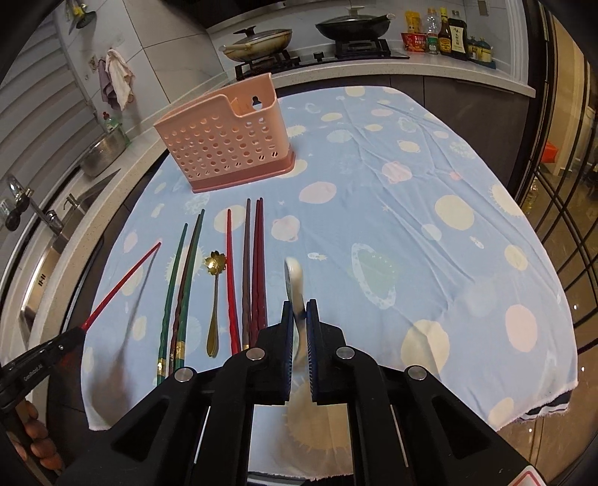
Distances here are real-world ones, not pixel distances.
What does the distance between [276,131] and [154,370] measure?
1.087 feet

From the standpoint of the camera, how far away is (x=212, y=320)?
8.43 inches

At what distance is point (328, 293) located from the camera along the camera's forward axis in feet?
0.673

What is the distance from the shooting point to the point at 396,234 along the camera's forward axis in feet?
0.732

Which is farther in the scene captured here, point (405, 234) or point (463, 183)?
point (463, 183)

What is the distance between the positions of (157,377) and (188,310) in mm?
87

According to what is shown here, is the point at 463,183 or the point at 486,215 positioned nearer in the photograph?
the point at 486,215

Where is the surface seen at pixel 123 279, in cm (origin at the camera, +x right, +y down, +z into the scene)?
(-28.0, 4.4, 28.6)

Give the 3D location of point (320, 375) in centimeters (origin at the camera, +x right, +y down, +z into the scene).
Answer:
(0.6, 3.8, 6.3)

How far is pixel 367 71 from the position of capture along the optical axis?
547mm

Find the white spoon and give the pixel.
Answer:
(293,280)

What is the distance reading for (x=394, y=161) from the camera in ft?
0.960

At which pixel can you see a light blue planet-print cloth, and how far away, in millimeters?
(373, 209), 250 millimeters

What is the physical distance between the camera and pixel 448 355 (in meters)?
0.143

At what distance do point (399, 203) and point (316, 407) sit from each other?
22.4cm

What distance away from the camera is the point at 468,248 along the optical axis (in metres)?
0.192

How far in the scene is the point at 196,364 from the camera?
0.620 ft

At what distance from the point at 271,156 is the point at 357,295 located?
0.752ft

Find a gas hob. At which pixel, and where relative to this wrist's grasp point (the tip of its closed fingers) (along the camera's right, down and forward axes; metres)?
(318, 56), offset (0.065, -0.758, 0.501)

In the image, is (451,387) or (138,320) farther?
(138,320)
